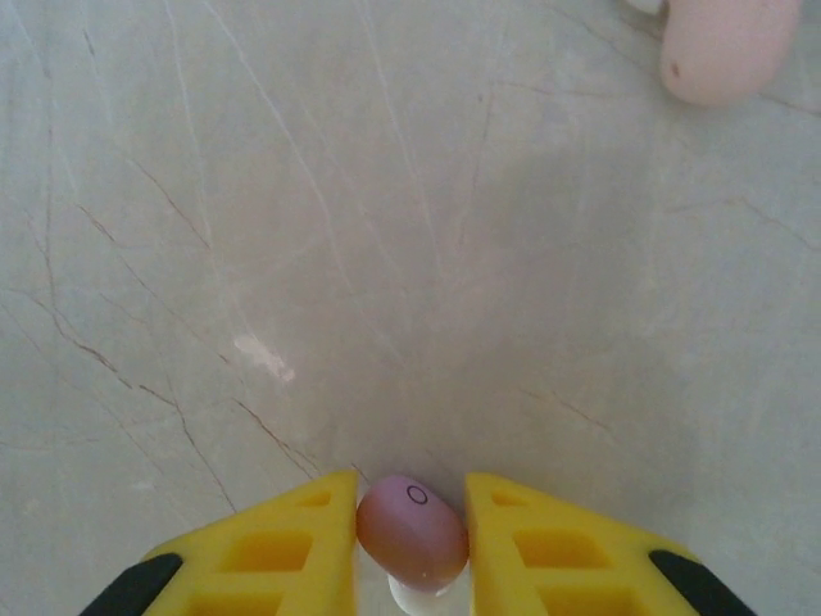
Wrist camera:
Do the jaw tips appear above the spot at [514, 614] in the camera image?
Yes.

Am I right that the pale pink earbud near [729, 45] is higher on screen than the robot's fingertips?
Yes.

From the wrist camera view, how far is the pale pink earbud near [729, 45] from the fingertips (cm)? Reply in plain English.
8.4 centimetres from the fingertips.

